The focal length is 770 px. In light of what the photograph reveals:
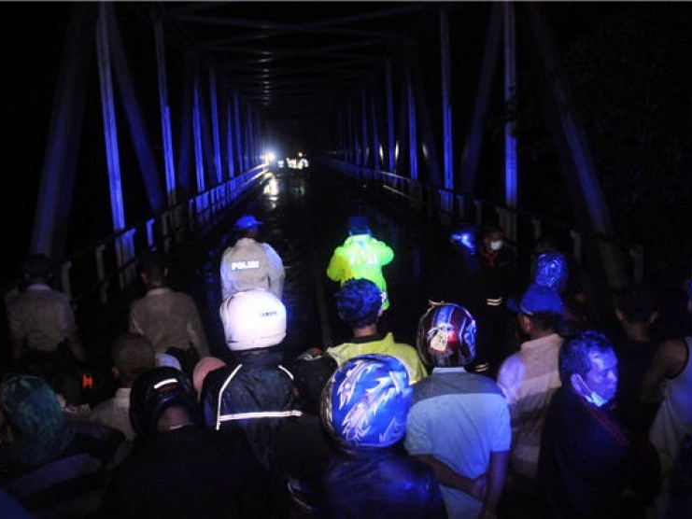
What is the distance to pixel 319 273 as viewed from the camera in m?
13.9

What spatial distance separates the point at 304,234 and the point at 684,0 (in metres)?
12.0

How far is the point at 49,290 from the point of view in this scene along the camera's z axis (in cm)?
578

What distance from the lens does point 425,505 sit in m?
2.47

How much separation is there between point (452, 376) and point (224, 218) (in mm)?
23009

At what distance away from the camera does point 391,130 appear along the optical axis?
31951 mm

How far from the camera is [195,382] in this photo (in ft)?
13.0

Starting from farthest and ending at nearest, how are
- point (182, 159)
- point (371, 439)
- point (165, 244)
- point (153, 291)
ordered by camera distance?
point (182, 159), point (165, 244), point (153, 291), point (371, 439)

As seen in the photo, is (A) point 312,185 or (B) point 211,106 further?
(A) point 312,185

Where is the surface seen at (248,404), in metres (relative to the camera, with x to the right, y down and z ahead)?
(-0.44, 0.66, 3.53)

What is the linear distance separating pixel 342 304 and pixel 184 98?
773 inches

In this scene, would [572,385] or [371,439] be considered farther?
[572,385]

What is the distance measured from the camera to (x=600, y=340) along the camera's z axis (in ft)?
10.2

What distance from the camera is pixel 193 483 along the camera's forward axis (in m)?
2.74

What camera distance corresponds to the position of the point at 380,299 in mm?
3827

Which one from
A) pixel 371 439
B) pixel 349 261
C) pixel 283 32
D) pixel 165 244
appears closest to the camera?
pixel 371 439

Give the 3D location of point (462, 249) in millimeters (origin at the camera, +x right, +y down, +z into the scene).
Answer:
(823, -69, 5473)

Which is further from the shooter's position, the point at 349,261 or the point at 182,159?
the point at 182,159

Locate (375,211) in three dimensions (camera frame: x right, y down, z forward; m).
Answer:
(0.97, -1.56, 25.19)

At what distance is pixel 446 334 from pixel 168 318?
9.60 ft

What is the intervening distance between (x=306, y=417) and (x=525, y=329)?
1.20m

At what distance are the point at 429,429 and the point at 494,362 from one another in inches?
153

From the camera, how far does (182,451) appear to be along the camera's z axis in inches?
109
